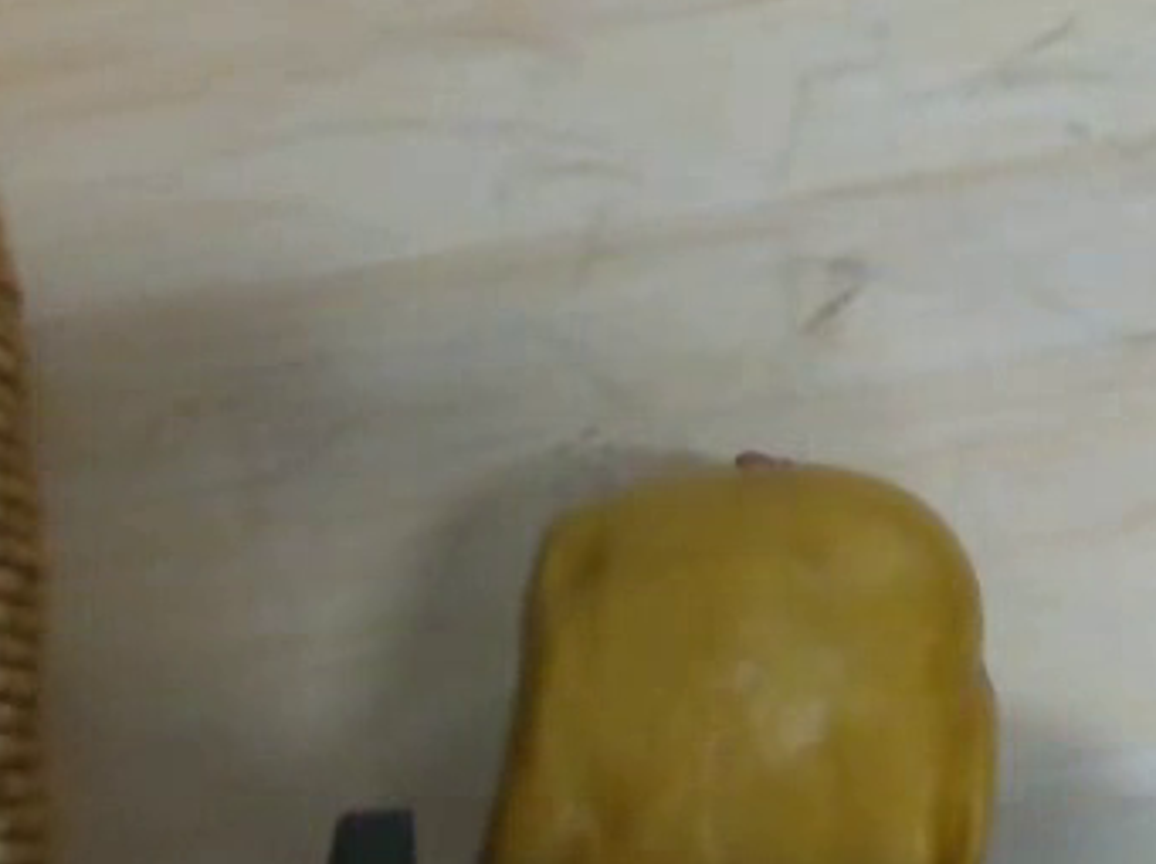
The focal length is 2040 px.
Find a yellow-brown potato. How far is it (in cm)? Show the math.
Location: (747, 804)
Edges: (499, 795), (980, 855)
Size in the image = √((980 - 499)² + (855 - 795)²) = 485 px
Actual size ≈ 4.9 cm
Distance = focal length × actual size / size in the image = 2040 × 4.9 / 485 = 20.6 cm
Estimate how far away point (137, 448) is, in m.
0.252
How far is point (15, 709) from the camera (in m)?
0.177
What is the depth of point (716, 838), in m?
0.202
